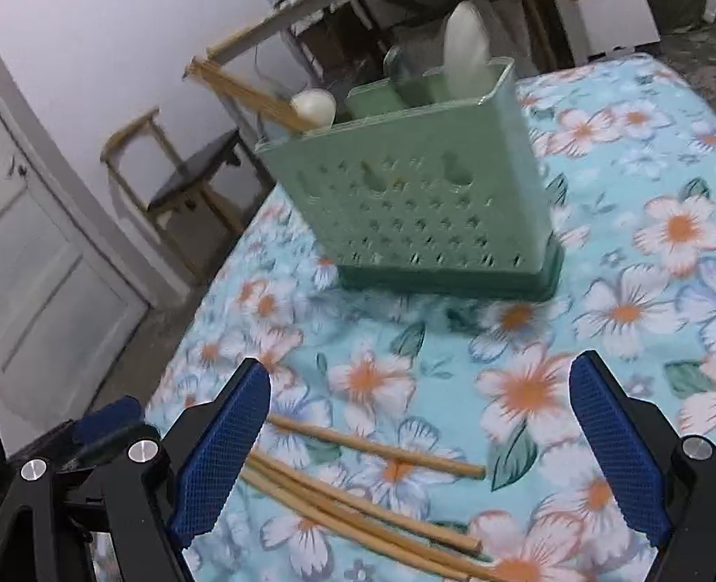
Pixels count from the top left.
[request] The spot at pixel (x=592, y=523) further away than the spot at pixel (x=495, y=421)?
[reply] no
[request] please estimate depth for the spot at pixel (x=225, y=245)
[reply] 189.9 centimeters
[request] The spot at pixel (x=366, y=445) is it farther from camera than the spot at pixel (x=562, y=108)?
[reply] no
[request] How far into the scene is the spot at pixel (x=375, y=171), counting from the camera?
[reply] 25.3 centimeters
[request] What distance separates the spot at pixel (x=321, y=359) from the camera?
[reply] 31.3 centimeters
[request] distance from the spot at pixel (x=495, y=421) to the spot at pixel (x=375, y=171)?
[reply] 15.9 centimeters
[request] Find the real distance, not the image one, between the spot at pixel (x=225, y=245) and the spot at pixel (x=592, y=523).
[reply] 190.4 centimeters
